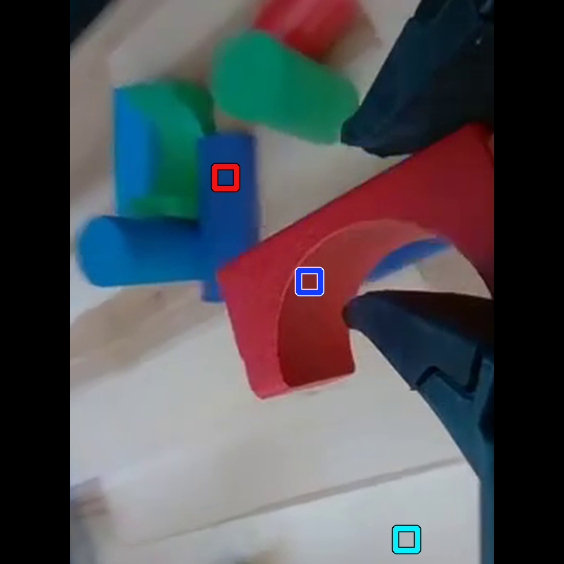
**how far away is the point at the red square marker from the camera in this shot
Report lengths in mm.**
242 millimeters from the camera.

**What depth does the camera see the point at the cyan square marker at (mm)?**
Around 224 millimeters.

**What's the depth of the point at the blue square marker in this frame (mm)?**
It's 110 millimeters away.

